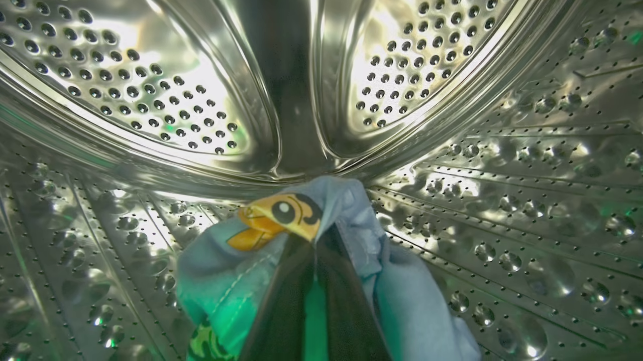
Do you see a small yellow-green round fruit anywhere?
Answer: no
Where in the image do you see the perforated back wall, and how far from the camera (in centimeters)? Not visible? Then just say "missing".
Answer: (150,85), 22.6 centimeters
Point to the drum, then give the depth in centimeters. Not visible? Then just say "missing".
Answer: (502,226), 19.3 centimeters
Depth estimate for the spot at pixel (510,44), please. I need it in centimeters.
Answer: 22.0
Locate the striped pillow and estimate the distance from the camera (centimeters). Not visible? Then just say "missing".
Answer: missing
